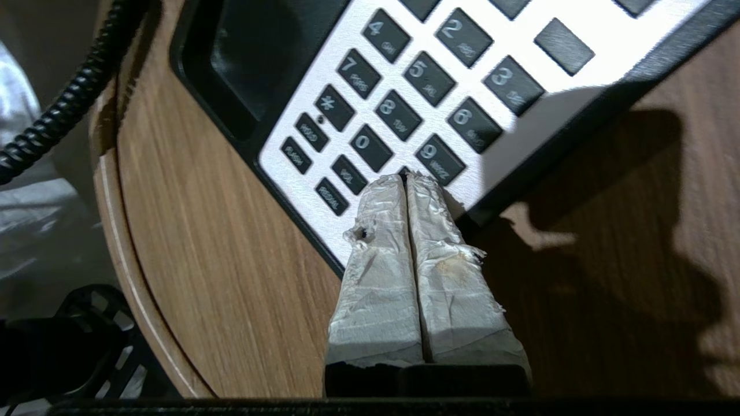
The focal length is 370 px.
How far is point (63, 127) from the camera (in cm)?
21.3
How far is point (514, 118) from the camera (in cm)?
10.0
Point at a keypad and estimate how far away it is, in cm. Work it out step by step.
Pixel: (404, 115)
Endpoints: (383, 99), (413, 131)
Size in pixels = √((413 − 383)² + (131 − 99)²) = 44 px
Real size ≈ 1.3 cm
Distance from the camera = focal length × real size ÷ size in pixels = 370 × 1.3 ÷ 44 = 10.9 cm
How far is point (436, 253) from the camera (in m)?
0.086
